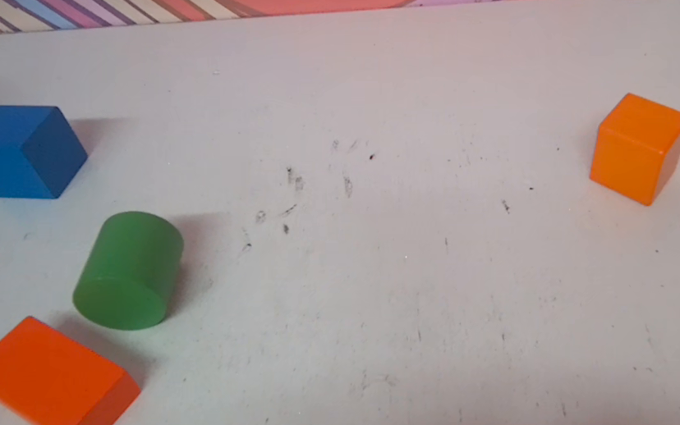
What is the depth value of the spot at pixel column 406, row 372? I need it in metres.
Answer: The spot at pixel column 406, row 372 sits about 0.196 m away.
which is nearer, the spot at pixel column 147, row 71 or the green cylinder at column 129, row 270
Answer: The green cylinder at column 129, row 270, I think.
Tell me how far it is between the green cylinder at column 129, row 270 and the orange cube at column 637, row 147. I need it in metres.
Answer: About 0.200 m apart.
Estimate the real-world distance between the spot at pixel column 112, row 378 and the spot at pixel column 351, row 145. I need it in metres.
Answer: They're about 0.141 m apart.
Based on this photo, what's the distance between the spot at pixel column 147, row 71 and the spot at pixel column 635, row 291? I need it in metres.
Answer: I'd say 0.299 m.
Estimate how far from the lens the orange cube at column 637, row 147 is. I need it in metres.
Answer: The depth is 0.210 m.
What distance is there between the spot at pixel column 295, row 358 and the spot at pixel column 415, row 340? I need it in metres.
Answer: Around 0.044 m, point to point.
